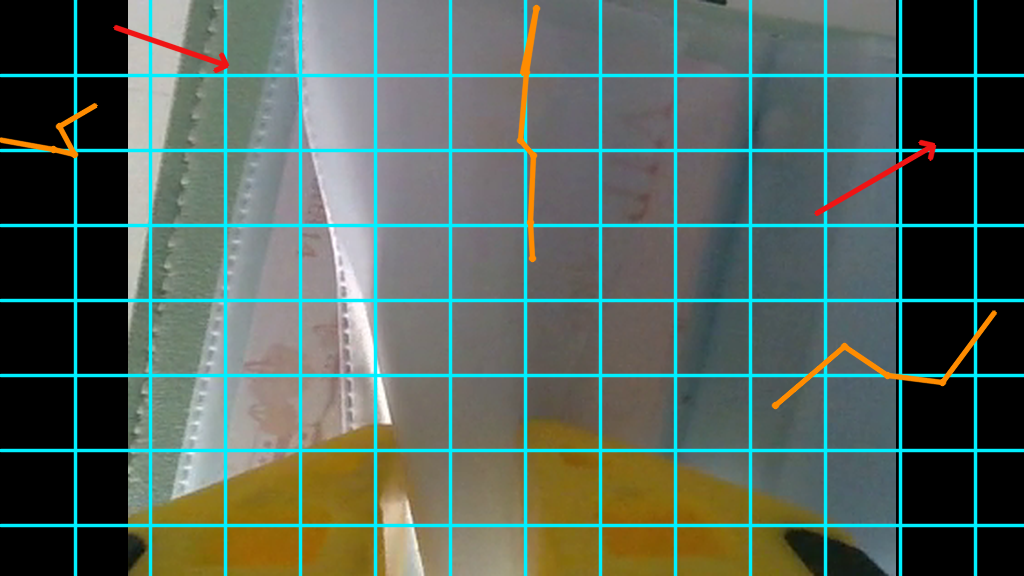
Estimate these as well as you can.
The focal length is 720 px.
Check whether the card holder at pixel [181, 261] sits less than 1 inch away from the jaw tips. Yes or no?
no
